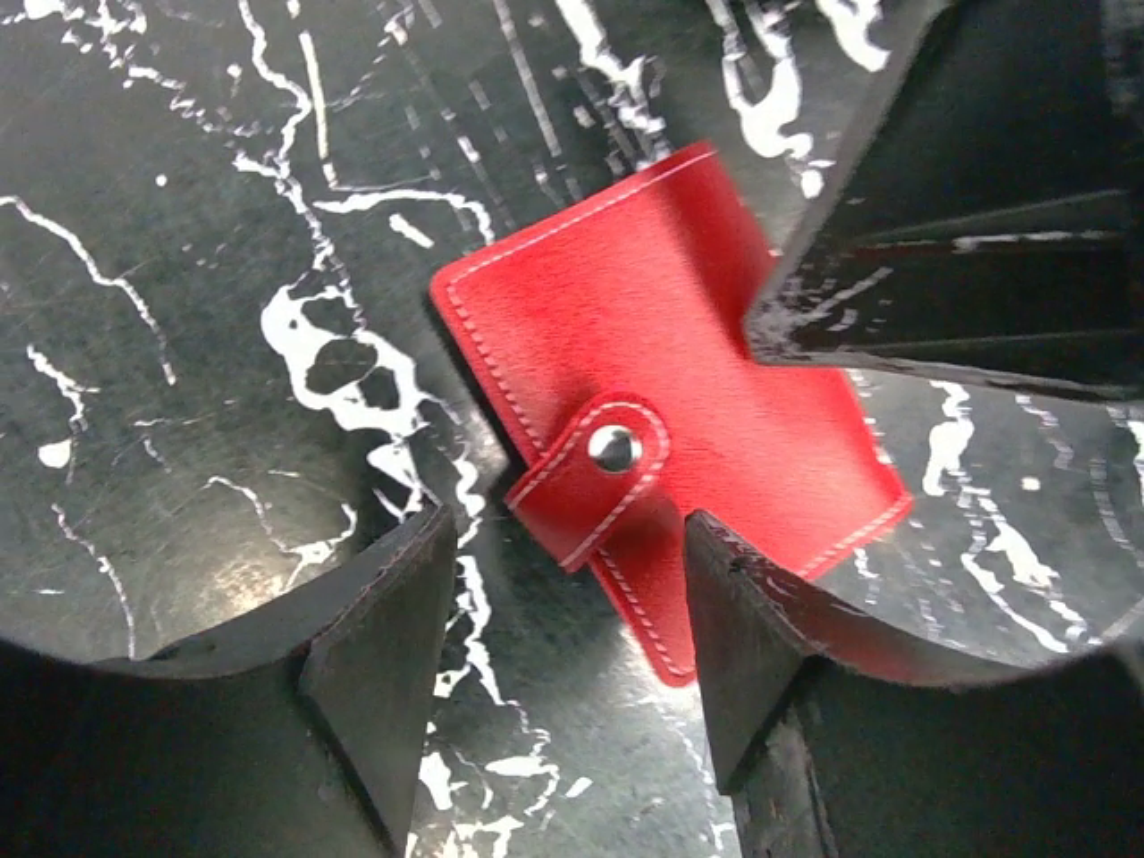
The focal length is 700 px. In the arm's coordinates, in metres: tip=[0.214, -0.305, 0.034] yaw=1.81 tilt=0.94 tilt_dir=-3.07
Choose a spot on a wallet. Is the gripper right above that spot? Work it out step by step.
Wallet: at (594, 322)
Where the gripper would land: (555, 522)
Error right in the picture ≈ 0.008 m
Error up in the picture ≈ 0.046 m
Picture right, in the arm's axes = (cos(yaw), sin(yaw)) = (cos(1.81), sin(1.81)) = (-0.237, 0.972)
Picture up, in the arm's axes = (-sin(yaw), cos(yaw)) = (-0.972, -0.237)
Move = error right × picture right + error up × picture up = 0.008 × (-0.237, 0.972) + 0.046 × (-0.972, -0.237) = (-0.047, -0.003) m
Goal = tip + move = (0.214, -0.305) + (-0.047, -0.003) = (0.167, -0.308) m
Length of the move = √((-0.047)² + (-0.003)²) = 0.047 m
Lined up (within 0.02 m)? 0.047 ≥ 0.02, so no
